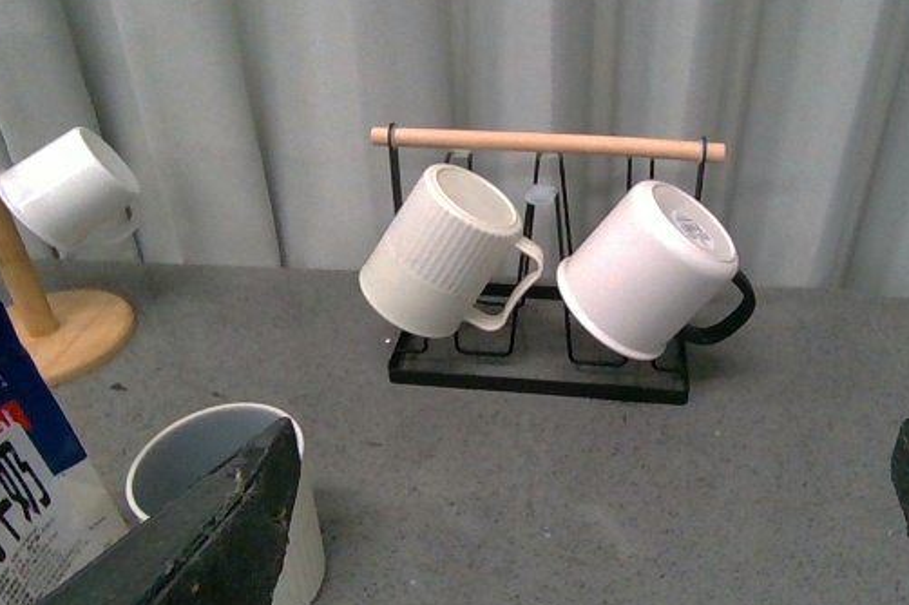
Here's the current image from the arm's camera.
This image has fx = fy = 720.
The distance from the fingertips to the cup at <426, 274> is 38.1 cm.
